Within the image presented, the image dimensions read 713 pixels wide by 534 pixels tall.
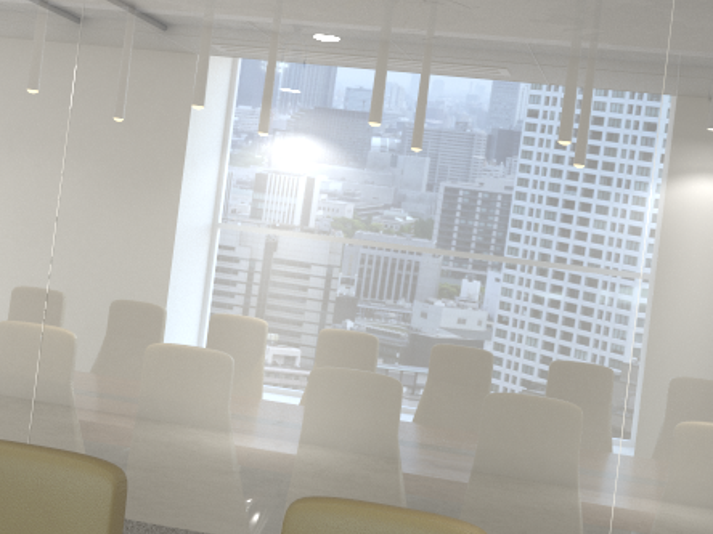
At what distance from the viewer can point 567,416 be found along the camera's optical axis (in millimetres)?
4580

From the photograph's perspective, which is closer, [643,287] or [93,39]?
[643,287]

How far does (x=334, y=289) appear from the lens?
474 cm

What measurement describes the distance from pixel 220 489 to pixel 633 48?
1.98 meters

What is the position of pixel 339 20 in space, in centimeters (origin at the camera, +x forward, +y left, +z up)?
(476, 6, 83)

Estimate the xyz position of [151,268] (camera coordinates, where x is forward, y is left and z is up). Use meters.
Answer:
(4.88, 0.71, -0.01)

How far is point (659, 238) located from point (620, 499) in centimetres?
83

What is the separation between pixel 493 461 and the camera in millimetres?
4626

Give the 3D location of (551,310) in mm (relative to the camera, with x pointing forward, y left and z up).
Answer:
(4597, -620, -137)

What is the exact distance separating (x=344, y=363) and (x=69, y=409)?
0.99 m

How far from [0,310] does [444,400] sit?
1.60 m

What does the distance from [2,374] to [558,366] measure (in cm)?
193

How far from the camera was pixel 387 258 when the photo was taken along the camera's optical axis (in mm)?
4710

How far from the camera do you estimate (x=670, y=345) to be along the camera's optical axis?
4.52m

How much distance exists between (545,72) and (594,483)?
1.32m

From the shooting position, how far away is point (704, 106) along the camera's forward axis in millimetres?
4512

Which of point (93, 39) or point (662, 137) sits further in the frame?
point (93, 39)

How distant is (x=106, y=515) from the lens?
3.03 metres

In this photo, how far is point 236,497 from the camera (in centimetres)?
480

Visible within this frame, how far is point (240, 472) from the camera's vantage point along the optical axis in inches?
189
